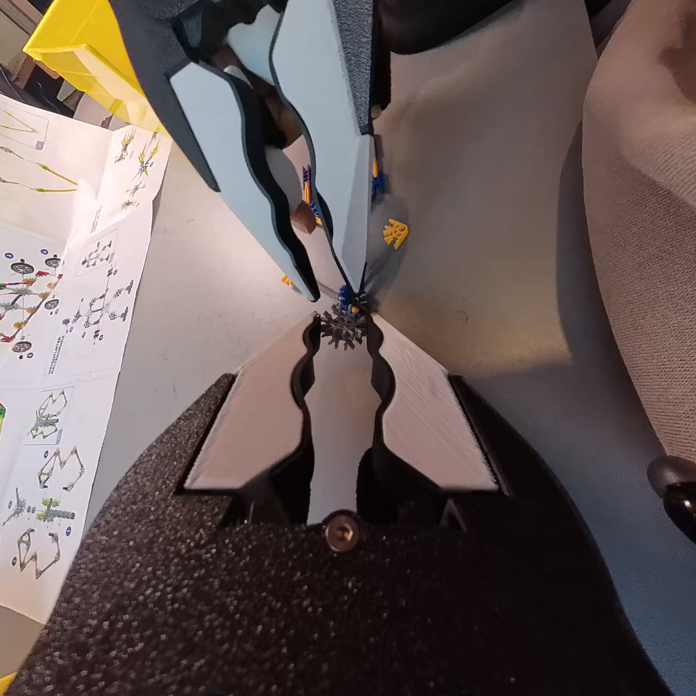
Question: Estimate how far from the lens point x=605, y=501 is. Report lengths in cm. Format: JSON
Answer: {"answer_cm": 10.6}

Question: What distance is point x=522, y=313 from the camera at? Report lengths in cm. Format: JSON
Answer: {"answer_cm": 13.5}

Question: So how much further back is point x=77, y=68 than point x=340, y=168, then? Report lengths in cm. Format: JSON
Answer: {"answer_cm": 17.8}

